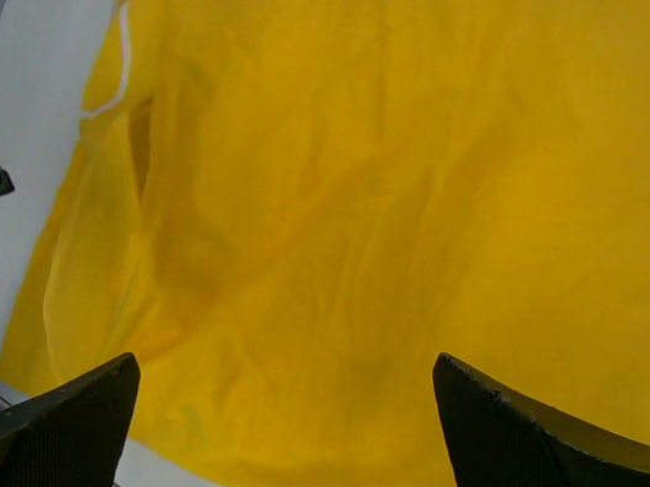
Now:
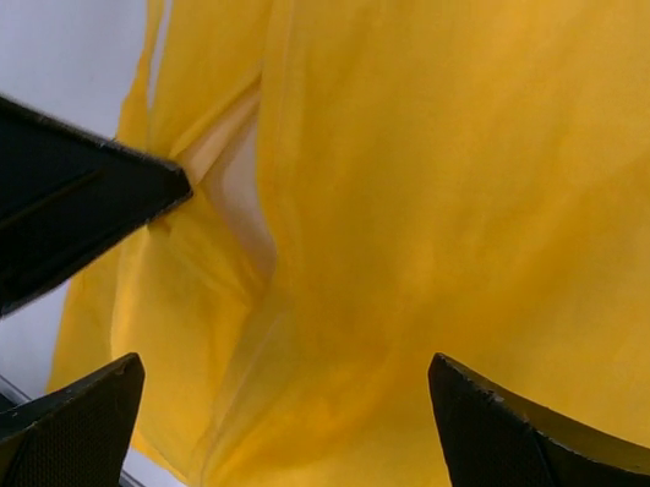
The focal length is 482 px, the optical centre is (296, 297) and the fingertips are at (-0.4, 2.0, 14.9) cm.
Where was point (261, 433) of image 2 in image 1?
[135, 344]
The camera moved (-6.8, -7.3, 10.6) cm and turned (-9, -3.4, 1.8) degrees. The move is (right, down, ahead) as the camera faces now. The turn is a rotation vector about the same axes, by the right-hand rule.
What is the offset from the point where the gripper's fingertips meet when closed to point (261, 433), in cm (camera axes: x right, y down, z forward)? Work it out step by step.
In image 1: (135, 344)
Lens distortion: small
Corrected for the turn = (135, 344) rotated by (9, 3.4, -1.8) degrees = (167, 272)
Disparity in y = 272 - 433 = -161 px
Pixels from centre = 272 - 297 = -25 px
Depth = (focal length * move down - pixels from centre * move ahead) / disparity = (482 * (-7.3) - (-25) * 10.6) / (-161) = (-3518.6 - (-265)) / (-161) = -3253.6 / (-161) = 20.2 cm
Right of the camera = (x - centre x) * depth / focal length = (261 - 296) * 20.2 / 482 = -1.5 cm
Down from the camera = (y - centre y) * depth / focal length = (433 - 297) * 20.2 / 482 = 5.7 cm
From the fingertips = (right, down, depth) - fingertips = (-1.5, 5.7, 20.2) - (-0.4, 2.0, 14.9) = (-1.1, 3.7, 5.3) cm
Would the fingertips close on that exact spot? no
